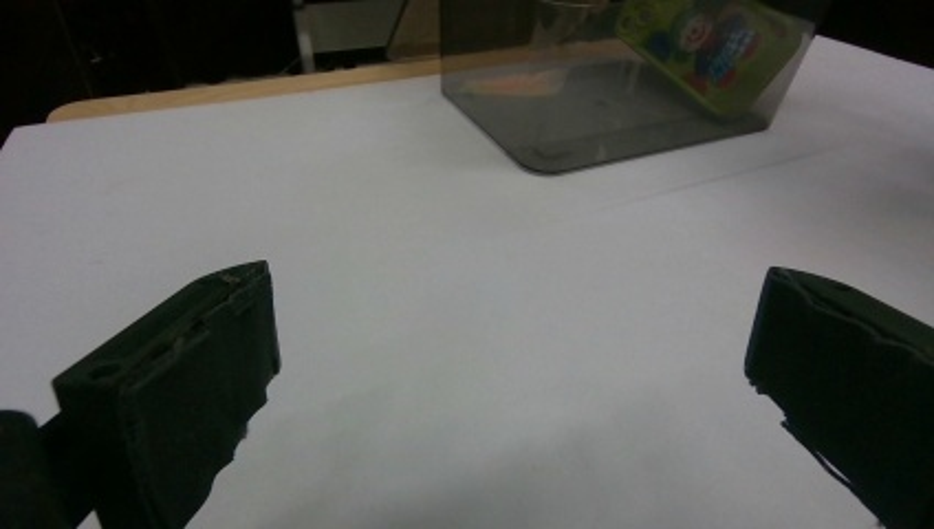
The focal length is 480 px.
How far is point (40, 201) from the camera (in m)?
0.264
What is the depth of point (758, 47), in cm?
30.8
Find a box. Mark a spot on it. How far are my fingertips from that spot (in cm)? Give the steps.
Where the fingertips would meet: at (507, 296), depth ≈ 11.4 cm
Box: at (595, 82), depth ≈ 27.0 cm
Forward = object depth - fingertip depth = 27.0 - 11.4 = 15.6 cm
Right of the fingertips ≈ 6.3 cm
Down from the fingertips ≈ -11.1 cm
Distance = √(forward² + right² + down²) = √(15.6² + 6.3² + (-11.1)²) = 20.2 cm
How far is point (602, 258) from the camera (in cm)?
24.3
